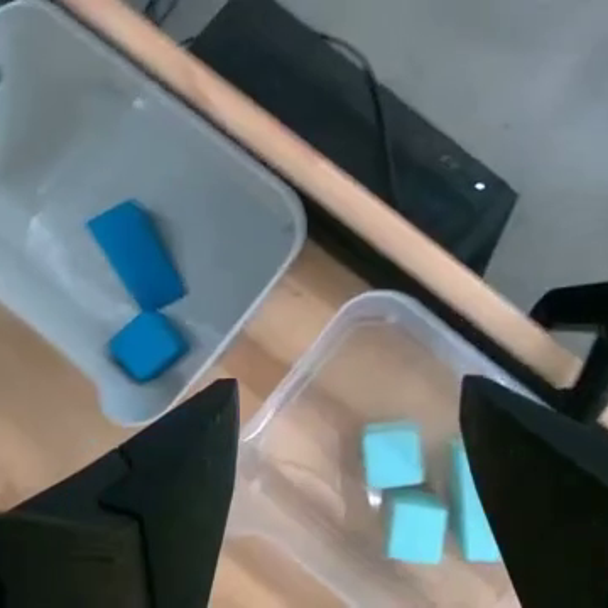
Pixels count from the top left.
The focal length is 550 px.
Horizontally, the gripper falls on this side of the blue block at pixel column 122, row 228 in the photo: right
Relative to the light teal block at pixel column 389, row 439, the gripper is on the left.
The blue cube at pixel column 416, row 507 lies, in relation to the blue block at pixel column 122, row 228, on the right side of it in the image.
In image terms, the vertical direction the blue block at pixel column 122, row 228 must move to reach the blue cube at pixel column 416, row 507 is down.
